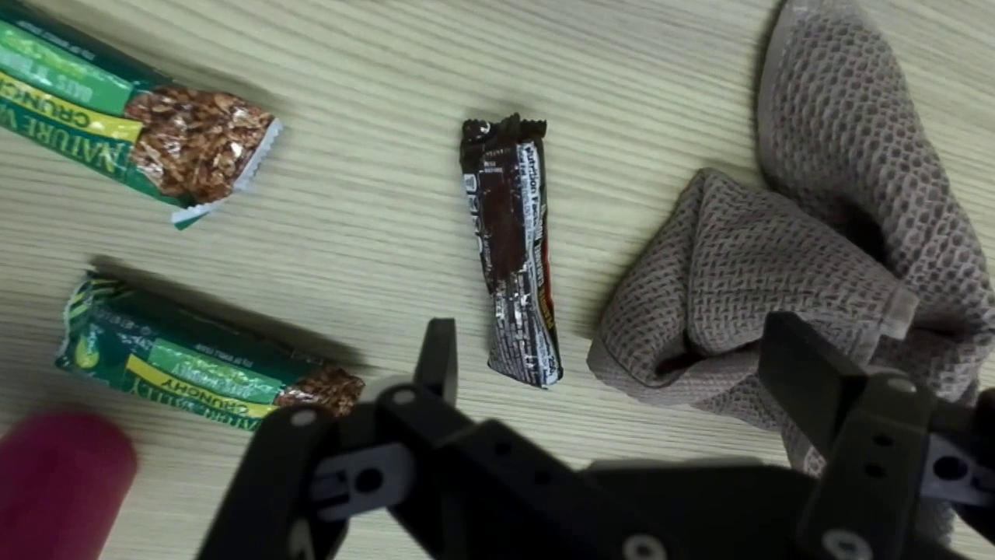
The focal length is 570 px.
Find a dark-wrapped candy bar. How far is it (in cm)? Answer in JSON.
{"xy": [513, 248], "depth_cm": 23.4}
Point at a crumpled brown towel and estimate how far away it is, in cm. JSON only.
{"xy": [786, 264], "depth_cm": 21.9}
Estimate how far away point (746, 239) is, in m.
0.234
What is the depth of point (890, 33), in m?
0.245
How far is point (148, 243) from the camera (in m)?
0.240
